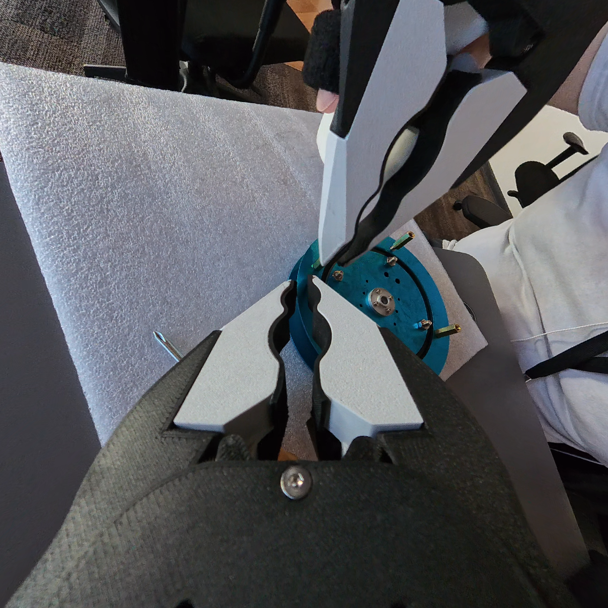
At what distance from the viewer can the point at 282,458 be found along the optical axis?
137mm

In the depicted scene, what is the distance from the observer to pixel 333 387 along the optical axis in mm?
73

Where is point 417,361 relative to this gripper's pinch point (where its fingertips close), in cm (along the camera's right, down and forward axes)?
(3.7, 3.3, -7.1)

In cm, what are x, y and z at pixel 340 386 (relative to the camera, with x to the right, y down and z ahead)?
(1.1, 2.4, 7.4)

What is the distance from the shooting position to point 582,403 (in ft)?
0.926

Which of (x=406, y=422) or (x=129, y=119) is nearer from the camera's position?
(x=406, y=422)

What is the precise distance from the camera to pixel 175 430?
0.064 meters

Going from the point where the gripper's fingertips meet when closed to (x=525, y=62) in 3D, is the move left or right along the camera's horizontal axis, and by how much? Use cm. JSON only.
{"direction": "right", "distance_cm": 8.0}

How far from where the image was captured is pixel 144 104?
18.4cm

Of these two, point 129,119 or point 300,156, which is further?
point 300,156

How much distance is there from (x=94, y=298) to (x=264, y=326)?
0.095m

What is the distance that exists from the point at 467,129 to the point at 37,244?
0.203 m

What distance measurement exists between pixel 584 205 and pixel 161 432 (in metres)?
0.430

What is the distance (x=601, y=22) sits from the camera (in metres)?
0.088

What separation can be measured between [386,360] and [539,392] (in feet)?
1.205

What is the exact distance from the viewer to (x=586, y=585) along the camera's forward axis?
186mm

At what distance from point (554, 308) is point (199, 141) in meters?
0.415

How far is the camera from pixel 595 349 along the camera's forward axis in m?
0.257

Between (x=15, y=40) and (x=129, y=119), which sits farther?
(x=15, y=40)

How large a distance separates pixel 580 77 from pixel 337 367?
37.1 cm

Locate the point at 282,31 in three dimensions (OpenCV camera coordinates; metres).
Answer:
(-0.060, -0.770, 0.722)

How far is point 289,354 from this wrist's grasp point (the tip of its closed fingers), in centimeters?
4.7

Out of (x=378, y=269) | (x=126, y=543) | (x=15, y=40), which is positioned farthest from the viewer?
(x=15, y=40)

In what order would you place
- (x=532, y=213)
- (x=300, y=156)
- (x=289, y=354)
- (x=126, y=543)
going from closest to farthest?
(x=126, y=543), (x=289, y=354), (x=300, y=156), (x=532, y=213)

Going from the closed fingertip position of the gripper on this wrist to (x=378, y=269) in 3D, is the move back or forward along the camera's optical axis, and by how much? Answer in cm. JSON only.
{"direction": "forward", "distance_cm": 2.9}

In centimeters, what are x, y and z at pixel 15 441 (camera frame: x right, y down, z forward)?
(-11.6, 5.5, 10.2)

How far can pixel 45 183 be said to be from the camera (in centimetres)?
13.6
